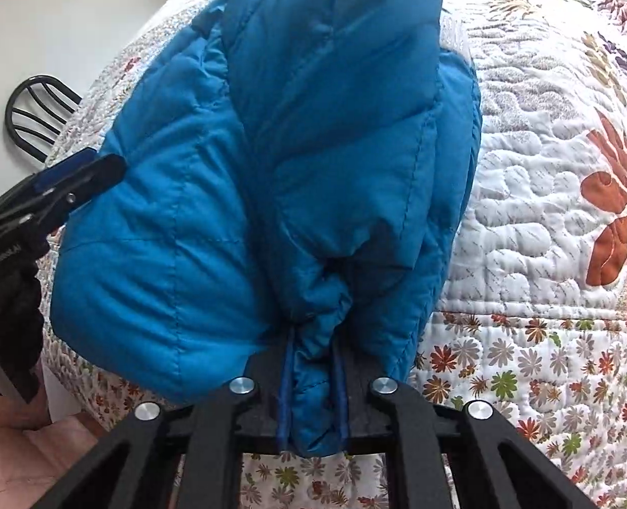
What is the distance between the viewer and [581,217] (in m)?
0.128

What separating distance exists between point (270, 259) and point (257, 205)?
22 millimetres

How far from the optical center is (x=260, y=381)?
0.082 m

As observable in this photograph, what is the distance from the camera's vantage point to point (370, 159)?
9.2 cm

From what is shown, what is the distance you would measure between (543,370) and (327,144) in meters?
0.146

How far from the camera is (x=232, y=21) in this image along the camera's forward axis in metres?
0.127

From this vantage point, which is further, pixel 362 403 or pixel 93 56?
pixel 93 56

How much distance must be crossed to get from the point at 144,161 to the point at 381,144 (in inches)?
4.69

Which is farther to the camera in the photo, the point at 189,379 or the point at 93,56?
the point at 93,56

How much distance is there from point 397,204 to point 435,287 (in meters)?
0.033

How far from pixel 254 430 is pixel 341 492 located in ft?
0.349

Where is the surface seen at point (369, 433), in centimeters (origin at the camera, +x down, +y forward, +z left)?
(4.3, 6.5, -1.3)

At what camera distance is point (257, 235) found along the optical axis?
11.9 cm

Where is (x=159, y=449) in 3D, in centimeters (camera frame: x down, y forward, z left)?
(4.6, 5.7, 3.6)

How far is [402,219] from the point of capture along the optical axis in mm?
89

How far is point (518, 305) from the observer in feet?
0.434

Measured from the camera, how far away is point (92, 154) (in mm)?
199

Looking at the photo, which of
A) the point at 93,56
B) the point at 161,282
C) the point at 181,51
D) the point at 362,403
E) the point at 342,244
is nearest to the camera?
the point at 362,403

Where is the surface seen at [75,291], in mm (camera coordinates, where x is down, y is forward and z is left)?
(20, 123, 120)

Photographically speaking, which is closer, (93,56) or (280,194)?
(280,194)

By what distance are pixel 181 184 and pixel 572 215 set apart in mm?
203

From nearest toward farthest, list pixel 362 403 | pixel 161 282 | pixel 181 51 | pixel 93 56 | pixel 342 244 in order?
pixel 362 403
pixel 342 244
pixel 161 282
pixel 181 51
pixel 93 56

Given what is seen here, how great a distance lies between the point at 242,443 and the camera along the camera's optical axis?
0.212ft
